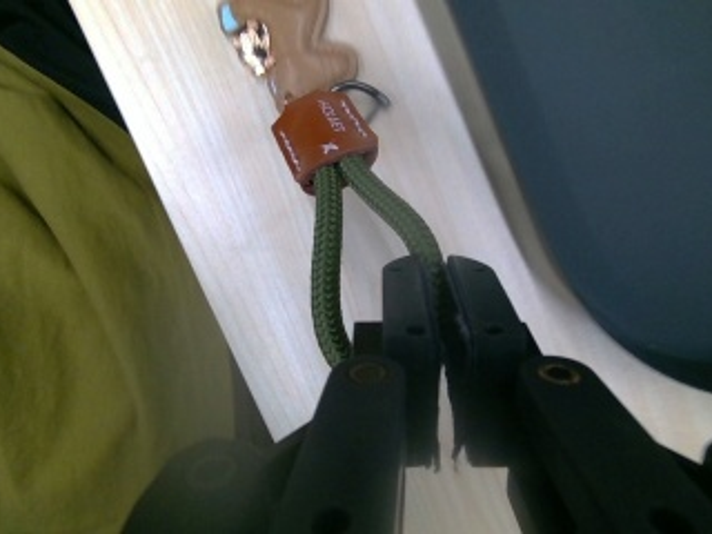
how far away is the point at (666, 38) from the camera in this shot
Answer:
It's about 15.5cm away.
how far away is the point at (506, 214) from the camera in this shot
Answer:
It's about 18.3cm away.
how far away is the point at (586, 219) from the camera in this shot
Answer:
It's about 17.2cm away.
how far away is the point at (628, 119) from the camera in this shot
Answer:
It's about 16.2cm away.
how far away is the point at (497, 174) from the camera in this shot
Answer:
It's about 18.0cm away.
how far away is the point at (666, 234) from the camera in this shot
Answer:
It's about 16.7cm away.
